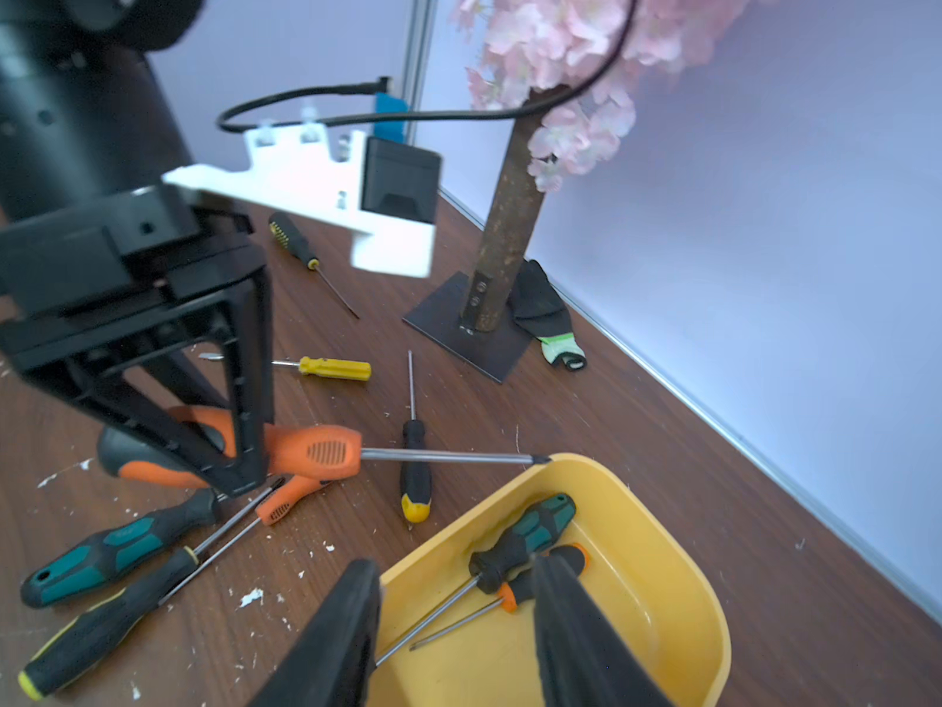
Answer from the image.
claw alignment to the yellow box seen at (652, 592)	Right by 7 in, then down by 8 in
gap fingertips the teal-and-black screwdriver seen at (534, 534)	10 in
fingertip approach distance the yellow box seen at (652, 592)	6 in
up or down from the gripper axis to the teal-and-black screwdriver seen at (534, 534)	Down
